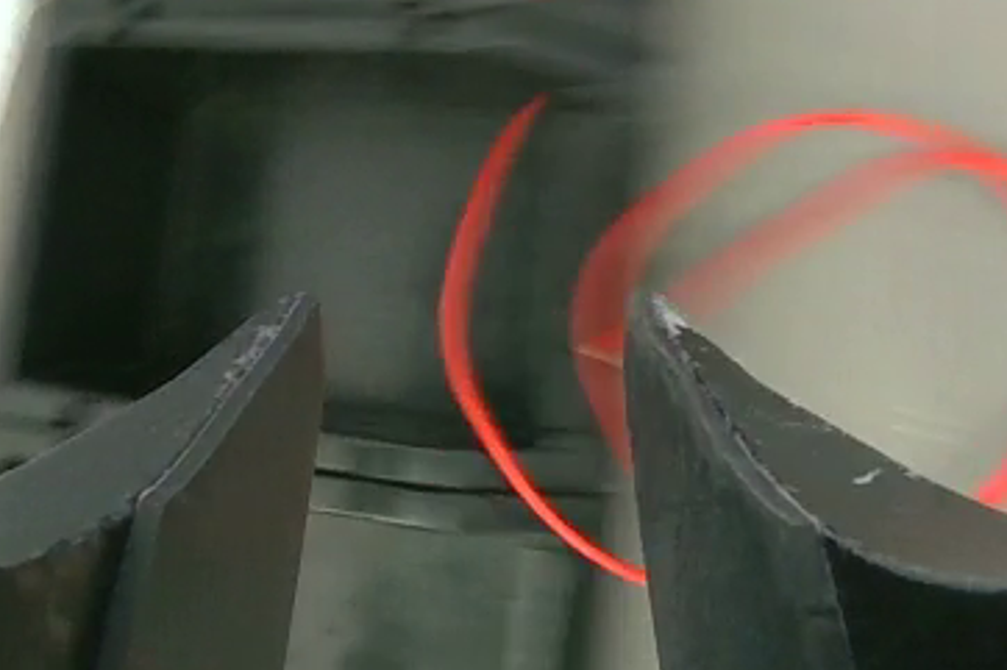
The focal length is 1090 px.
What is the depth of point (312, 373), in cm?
14.3
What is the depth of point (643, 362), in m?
0.129
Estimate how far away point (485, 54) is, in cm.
29.3
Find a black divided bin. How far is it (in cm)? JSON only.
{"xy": [257, 137], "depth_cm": 38.5}
